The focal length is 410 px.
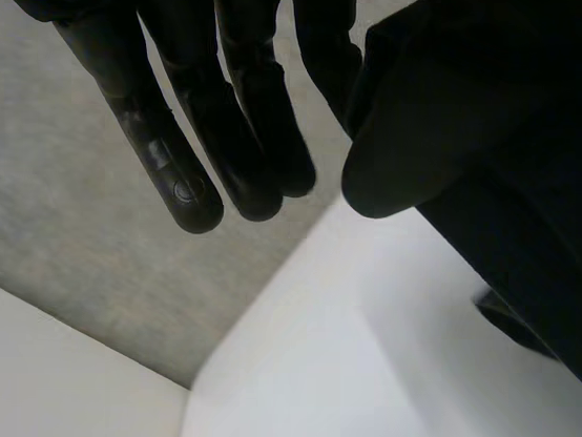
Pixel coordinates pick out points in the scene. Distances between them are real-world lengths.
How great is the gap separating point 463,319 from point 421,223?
0.387ft

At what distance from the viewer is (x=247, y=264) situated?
563 mm

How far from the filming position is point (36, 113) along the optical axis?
0.487 metres

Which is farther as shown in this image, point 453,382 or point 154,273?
point 154,273

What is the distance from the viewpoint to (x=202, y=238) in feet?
1.796

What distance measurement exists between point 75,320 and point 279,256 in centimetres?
28.9

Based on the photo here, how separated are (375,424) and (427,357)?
0.158ft

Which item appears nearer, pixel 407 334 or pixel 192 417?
pixel 407 334

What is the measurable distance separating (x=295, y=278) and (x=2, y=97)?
39.3cm

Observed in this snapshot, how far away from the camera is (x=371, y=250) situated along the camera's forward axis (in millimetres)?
372

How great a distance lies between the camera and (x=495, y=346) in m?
0.195

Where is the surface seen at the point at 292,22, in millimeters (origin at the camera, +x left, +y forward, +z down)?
(-2, 488, -231)

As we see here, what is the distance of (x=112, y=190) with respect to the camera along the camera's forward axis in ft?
1.703

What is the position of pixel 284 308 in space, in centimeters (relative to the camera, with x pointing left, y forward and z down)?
(0.8, 46.7, 10.2)

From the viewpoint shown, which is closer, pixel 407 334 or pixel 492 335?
pixel 492 335

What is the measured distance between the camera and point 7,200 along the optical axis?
0.510m

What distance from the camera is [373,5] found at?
0.491 metres
